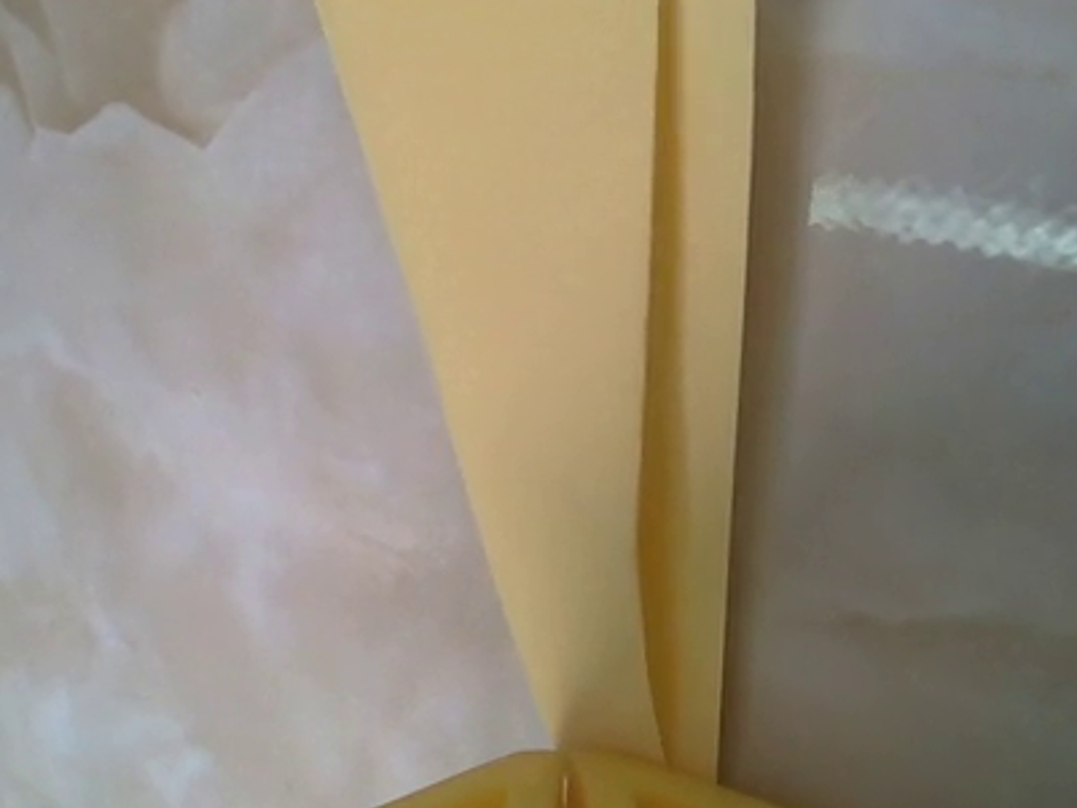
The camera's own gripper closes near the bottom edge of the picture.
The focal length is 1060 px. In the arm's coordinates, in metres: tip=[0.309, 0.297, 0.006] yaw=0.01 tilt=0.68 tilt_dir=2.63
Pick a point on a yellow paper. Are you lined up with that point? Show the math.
Yellow paper: at (699, 170)
Where the gripper would land if lowered vertically: (583, 799)
Error right in the picture ≈ 0.012 m
Error up in the picture ≈ 0.054 m
Picture right, in the arm's axes = (cos(yaw), sin(yaw)) = (cos(0.01), sin(0.01)) = (1.000, 0.010)
Picture up, in the arm's axes = (-sin(yaw), cos(yaw)) = (-0.010, 1.000)
Move = error right · picture right + error up · picture up = 0.012 · (1.000, 0.010) + 0.054 · (-0.010, 1.000) = (0.011, 0.054) m
New position = tip + move = (0.309, 0.297) + (0.011, 0.054) = (0.320, 0.351) m
Length of the move = √(0.011² + 0.054²) = 0.055 m
Lined up (within 0.02 m)? 0.055 ≥ 0.02, so no
